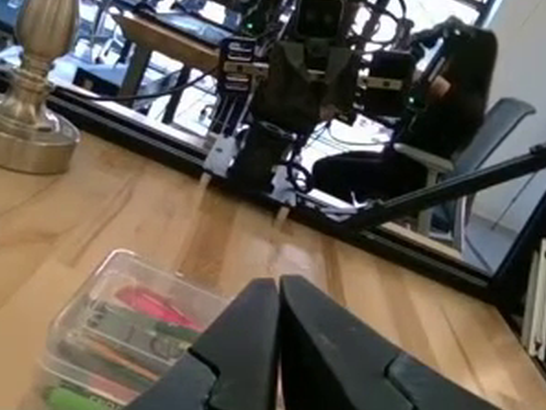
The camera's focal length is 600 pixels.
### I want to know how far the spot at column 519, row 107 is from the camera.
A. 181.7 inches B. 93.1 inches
B

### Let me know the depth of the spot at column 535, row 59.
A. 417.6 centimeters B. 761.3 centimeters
A

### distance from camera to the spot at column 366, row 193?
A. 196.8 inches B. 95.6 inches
B

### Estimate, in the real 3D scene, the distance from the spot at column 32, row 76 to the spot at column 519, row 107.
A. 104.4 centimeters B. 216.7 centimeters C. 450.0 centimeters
B

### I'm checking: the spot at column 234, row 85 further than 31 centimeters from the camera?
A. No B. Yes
B

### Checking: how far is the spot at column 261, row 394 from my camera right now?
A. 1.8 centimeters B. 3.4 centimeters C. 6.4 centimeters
C

